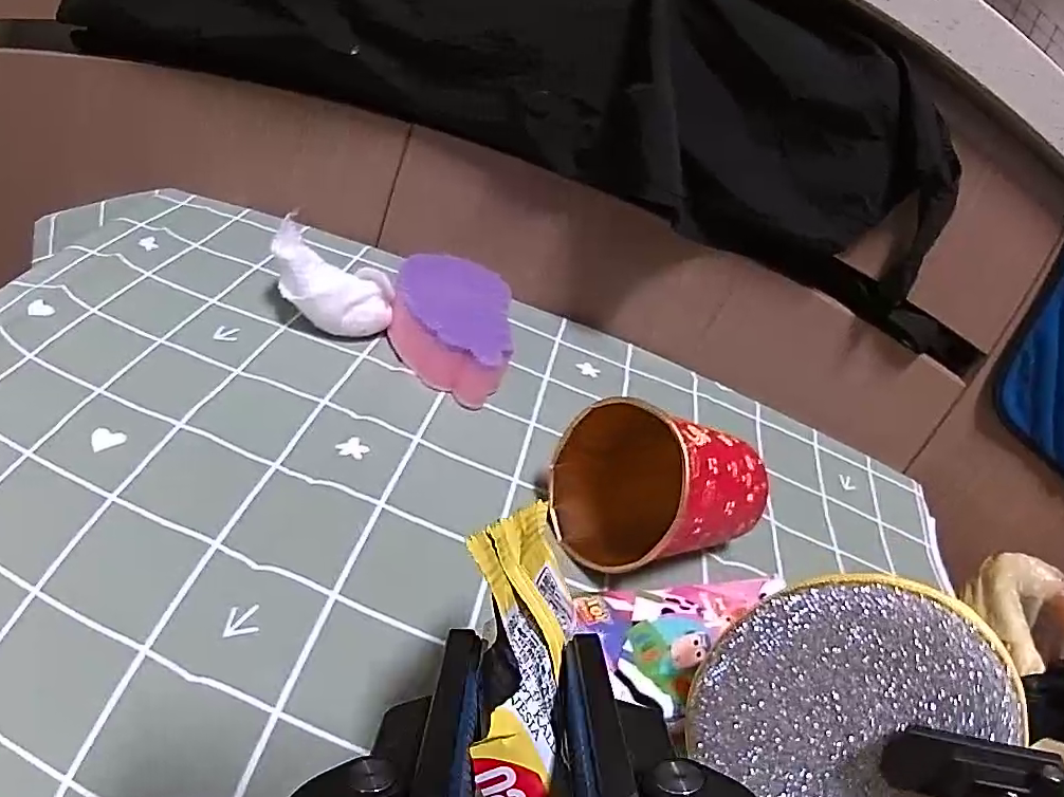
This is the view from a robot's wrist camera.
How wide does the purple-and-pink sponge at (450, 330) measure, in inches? Approximately 2.5 inches.
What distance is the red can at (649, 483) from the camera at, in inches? About 11.0 inches from the camera.
